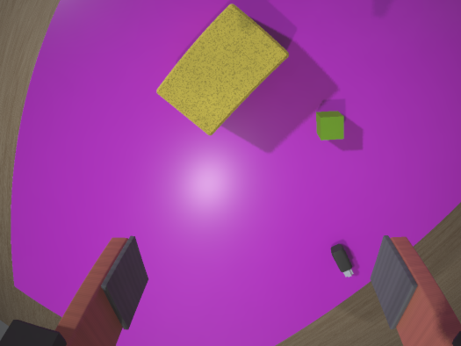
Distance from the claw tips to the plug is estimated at two hundred sixty millimetres.
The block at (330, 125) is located one hundred seventy-six millimetres from the end effector's fingertips.
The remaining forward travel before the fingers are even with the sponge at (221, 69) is one hundred forty-three millimetres.
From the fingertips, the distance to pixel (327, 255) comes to two hundred sixty-seven millimetres.
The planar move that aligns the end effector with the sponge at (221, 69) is twenty-eight millimetres left and fifty-nine millimetres up.
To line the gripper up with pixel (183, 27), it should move sixty-seven millimetres left and one hundred one millimetres up.
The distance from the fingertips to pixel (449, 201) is three hundred nineteen millimetres.
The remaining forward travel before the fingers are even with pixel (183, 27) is one hundred eighty-one millimetres.
